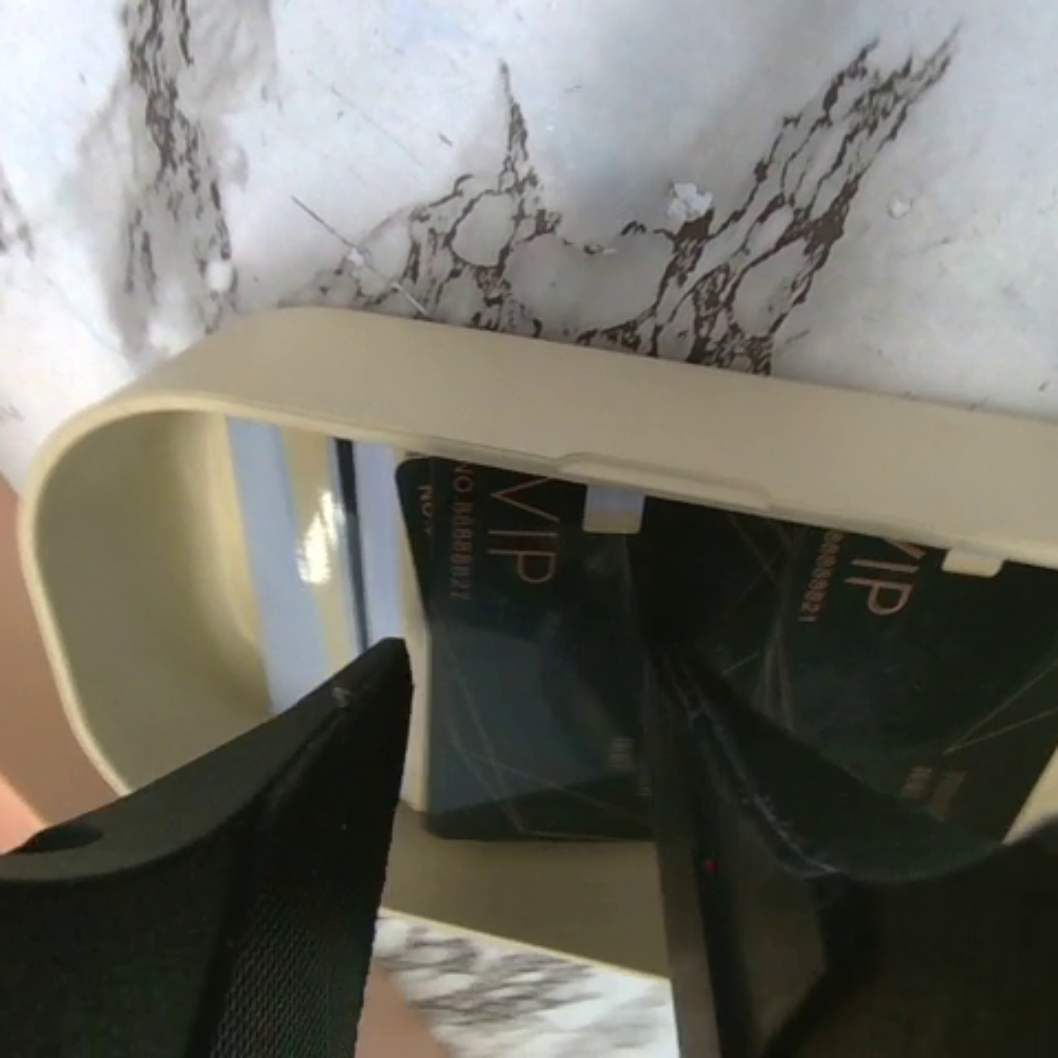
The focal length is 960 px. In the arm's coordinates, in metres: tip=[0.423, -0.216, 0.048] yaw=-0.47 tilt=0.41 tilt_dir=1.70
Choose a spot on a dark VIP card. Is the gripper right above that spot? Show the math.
Dark VIP card: at (534, 649)
Spot straight below the gripper: (535, 639)
Gap right in the picture ≈ 0.000 m
Gap up in the picture ≈ -0.002 m
Picture right, in the arm's axes = (cos(yaw), sin(yaw)) = (cos(-0.47), sin(-0.47)) = (0.892, -0.453)
Picture up, in the arm's axes = (-sin(yaw), cos(yaw)) = (0.453, 0.892)
Move = gap right × picture right + gap up × picture up = 0.000 × (0.892, -0.453) + (-0.002) × (0.453, 0.892) = (-0.001, -0.002) m
Goal = tip + move = (0.423, -0.216) + (-0.001, -0.002) = (0.422, -0.218) m
Distance to move = √((-0.001)² + (-0.002)²) = 0.002 m
Lined up (within 0.02 m)? 0.002 < 0.02, so yes
